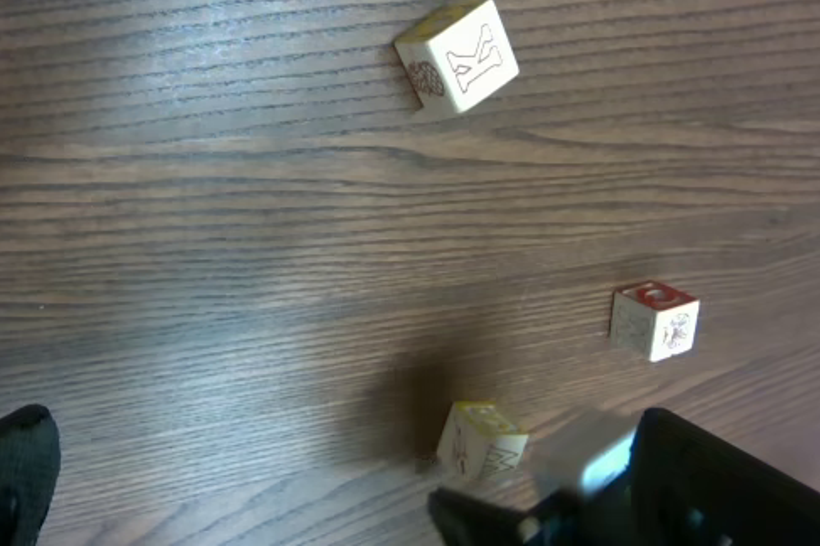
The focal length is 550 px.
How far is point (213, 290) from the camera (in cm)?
22.2
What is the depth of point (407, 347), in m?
0.266
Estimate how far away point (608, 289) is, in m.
0.303
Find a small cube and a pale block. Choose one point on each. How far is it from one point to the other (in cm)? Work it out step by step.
Small cube: pixel (655, 310), depth: about 28.1 cm
Pale block: pixel (481, 442), depth: about 27.0 cm
Difference in the image plane: about 11.2 cm
Depth difference = 28.1 - 27.0 = 1.1 cm
Straight-line distance = sqrt(difference in the image plane^2 + depth difference^2) = sqrt(11.2^2 + 1.1^2) = 11.3 cm
